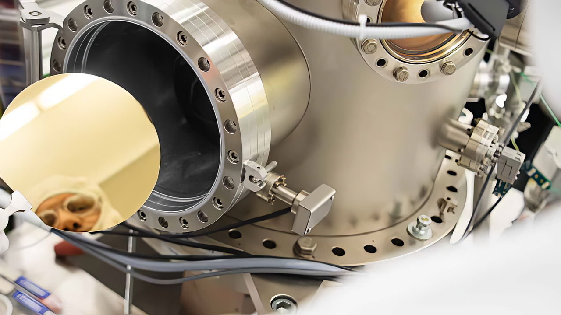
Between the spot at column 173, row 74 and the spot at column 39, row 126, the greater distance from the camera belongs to the spot at column 173, row 74.
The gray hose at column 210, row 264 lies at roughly 18.7 in from the camera.
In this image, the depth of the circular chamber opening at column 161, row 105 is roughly 19.5 in.
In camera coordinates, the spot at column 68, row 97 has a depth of 17.3 in.
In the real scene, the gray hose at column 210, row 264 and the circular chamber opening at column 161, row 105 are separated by 4.8 in, point to point.
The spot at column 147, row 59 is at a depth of 19.3 in.
